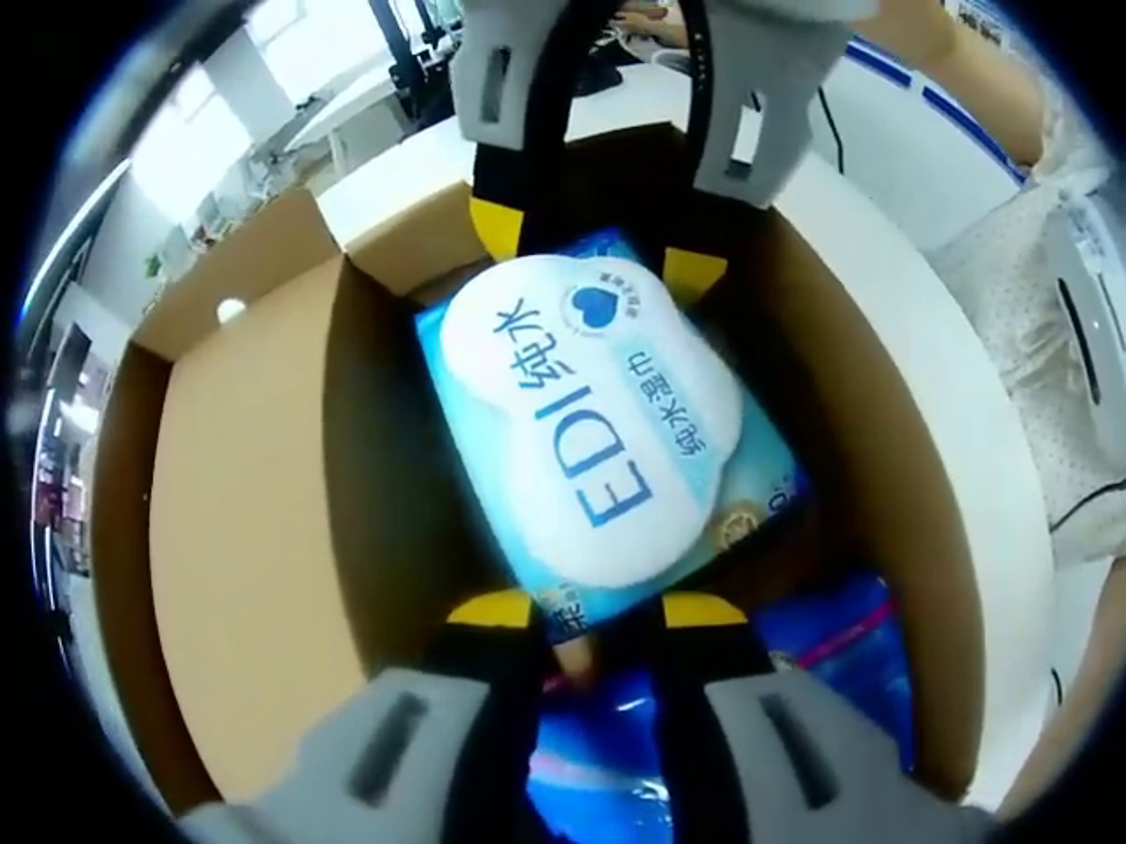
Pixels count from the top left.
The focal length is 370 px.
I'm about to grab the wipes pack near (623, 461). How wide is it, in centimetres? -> 8 centimetres
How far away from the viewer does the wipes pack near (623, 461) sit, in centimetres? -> 10 centimetres
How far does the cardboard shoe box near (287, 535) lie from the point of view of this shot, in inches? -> 3 inches
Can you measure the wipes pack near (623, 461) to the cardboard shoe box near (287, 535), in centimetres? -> 10 centimetres
